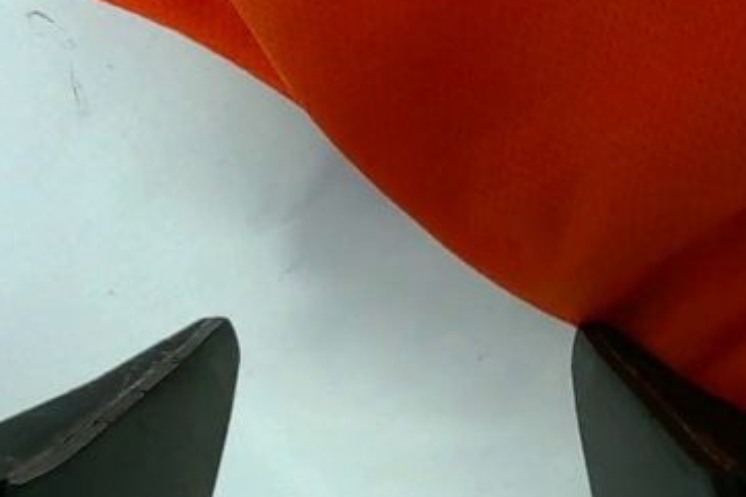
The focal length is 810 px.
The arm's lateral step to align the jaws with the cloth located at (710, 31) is 4.1 centimetres to the right.
